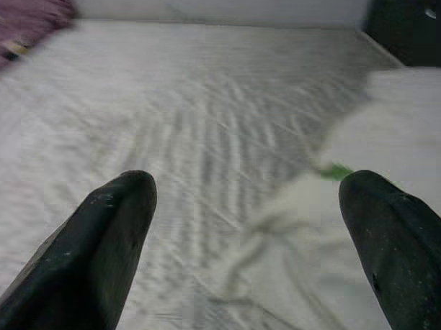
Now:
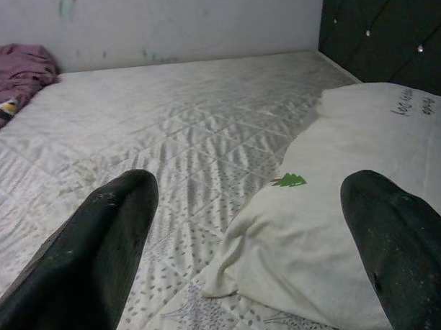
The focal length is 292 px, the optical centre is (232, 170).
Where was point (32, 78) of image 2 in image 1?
[45, 18]
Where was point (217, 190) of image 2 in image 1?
[237, 170]
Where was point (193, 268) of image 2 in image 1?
[199, 259]
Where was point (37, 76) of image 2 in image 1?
[51, 17]
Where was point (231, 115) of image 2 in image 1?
[259, 88]
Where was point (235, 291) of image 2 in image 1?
[250, 298]
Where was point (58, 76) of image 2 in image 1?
[74, 21]
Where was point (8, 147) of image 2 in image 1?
[7, 89]
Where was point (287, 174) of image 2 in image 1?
[330, 163]
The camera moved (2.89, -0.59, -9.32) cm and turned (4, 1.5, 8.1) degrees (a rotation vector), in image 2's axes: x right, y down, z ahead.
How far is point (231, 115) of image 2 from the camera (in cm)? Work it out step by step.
Same point in image 1: (259, 88)
Lens distortion: small
Without the rotation = (259, 88) rotated by (-4, -1.5, -8.1) degrees = (241, 107)
Parallax in x = 241 - 231 = 10 px
Pixels from centre = 241 - 232 = 9 px
Depth = (focal length × move right - pixels from centre × move ahead) / parallax = (292 × 2.89 - 9 × (-9.32)) / 10 = (843.88 - (-83.88)) / 10 = 927.76 / 10 = 92.8 cm
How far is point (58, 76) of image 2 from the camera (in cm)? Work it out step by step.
Same point in image 1: (74, 21)
Lens distortion: small
Without the rotation = (74, 21) rotated by (-4, -1.5, -8.1) degrees = (51, 67)
Parallax in y = 67 - 76 = -9 px, too small to triangulate
Estimated depth ≈ 131.9 cm
